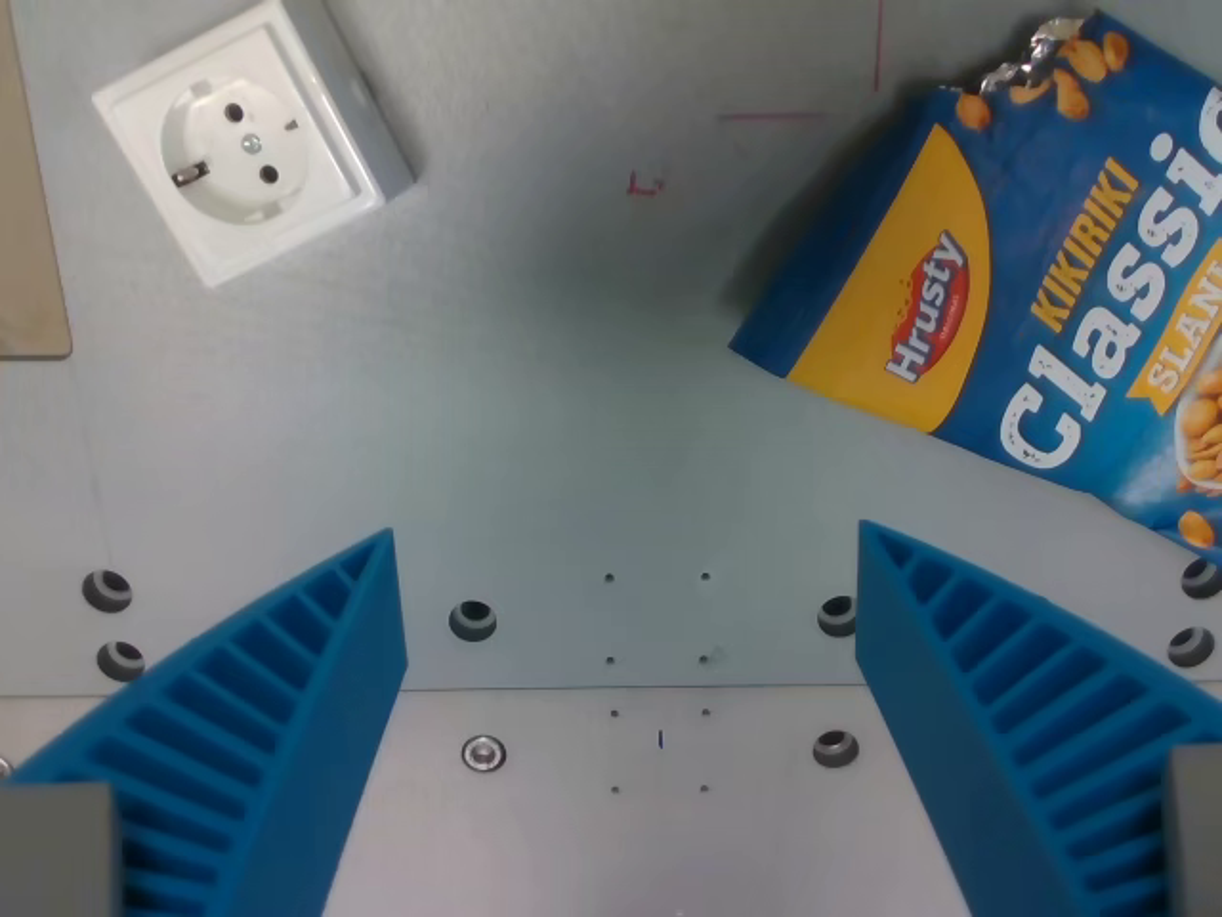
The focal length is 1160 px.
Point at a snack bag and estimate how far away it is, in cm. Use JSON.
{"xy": [1012, 287], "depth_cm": 35.9}
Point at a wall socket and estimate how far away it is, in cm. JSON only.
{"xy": [252, 138], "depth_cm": 33.6}
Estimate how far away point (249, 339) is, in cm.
39.6
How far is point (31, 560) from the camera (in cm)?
42.8
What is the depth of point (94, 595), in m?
0.434
